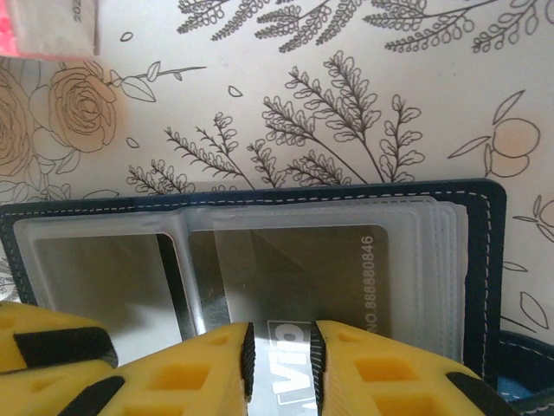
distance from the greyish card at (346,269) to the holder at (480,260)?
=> 3.2 cm.
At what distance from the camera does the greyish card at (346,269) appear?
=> 8.5 cm.
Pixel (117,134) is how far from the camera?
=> 10.5 cm.
